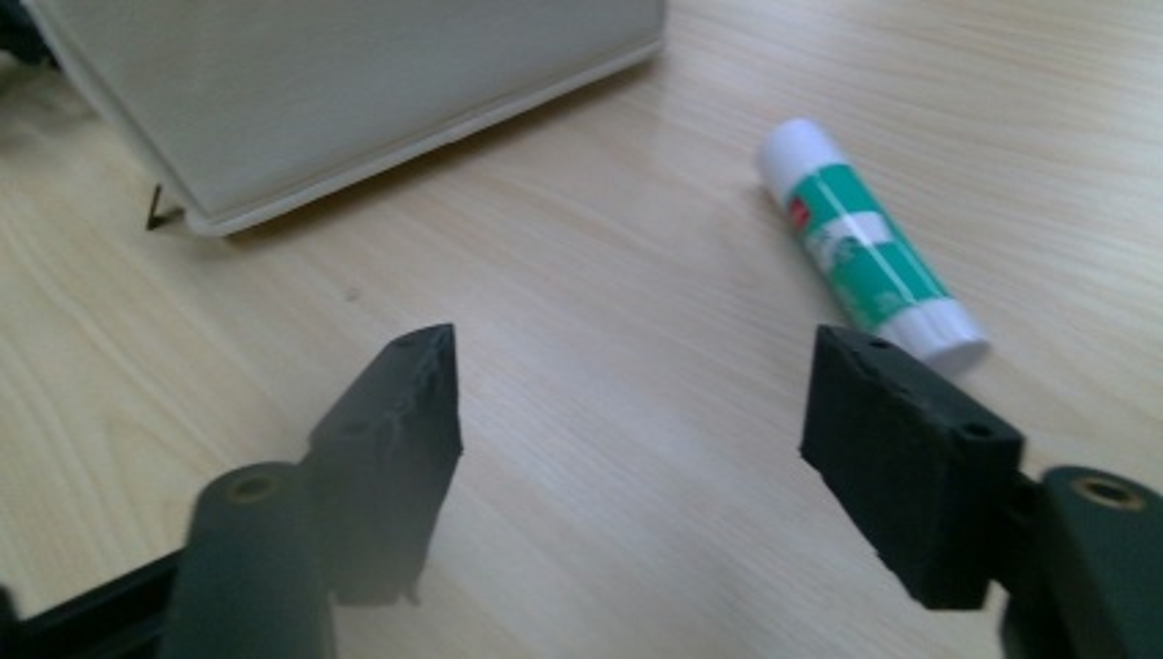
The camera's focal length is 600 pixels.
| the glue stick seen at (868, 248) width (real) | 2.6 cm. |
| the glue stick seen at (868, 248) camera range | 17.1 cm. |
